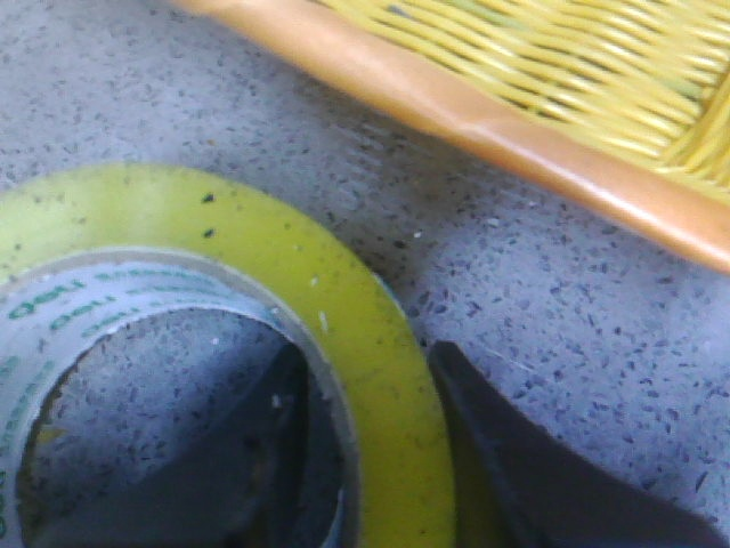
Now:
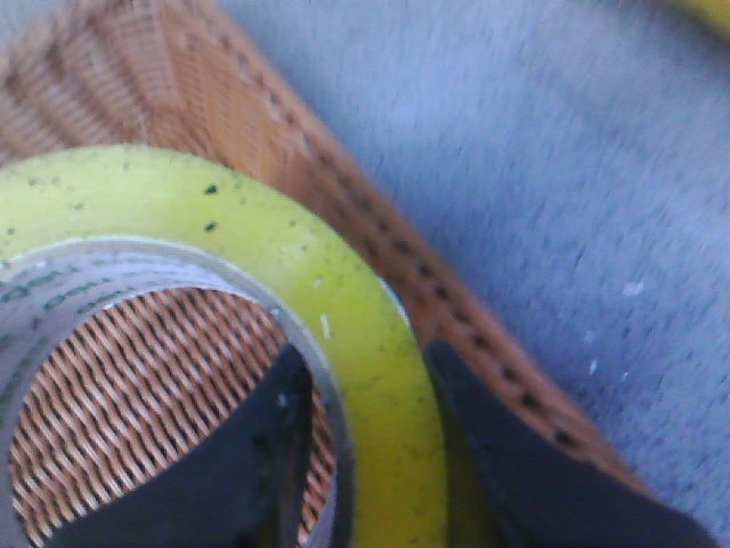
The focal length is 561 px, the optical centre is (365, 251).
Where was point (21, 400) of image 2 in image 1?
moved
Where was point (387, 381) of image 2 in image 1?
moved
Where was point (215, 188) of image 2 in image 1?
moved
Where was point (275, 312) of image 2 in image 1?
moved
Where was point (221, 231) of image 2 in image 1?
moved
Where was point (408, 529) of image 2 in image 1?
moved
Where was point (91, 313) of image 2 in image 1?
moved
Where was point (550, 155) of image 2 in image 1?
out of view
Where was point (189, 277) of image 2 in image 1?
moved
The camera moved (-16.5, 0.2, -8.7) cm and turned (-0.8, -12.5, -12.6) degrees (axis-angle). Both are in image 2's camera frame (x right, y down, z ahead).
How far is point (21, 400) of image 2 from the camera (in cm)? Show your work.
In image 1: it moved, so can't triangulate
Depth by eye ≈ 11.5 cm
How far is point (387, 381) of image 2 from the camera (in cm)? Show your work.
In image 1: it moved, so can't triangulate
Depth by eye ≈ 8.7 cm
